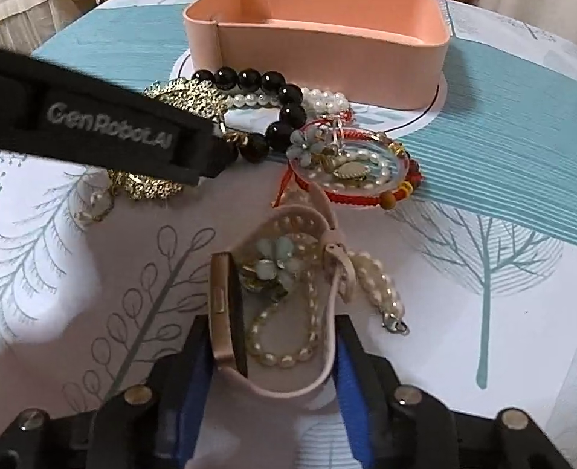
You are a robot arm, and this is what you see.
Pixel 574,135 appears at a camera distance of 0.212 m.
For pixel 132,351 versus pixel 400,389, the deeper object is pixel 132,351.
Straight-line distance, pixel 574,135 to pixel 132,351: 0.315 m.
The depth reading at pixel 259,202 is 0.173 m.
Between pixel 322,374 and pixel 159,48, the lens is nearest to pixel 322,374.
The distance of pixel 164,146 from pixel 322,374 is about 0.088 m.
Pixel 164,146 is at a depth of 0.090 m.
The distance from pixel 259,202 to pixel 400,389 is 0.113 m.
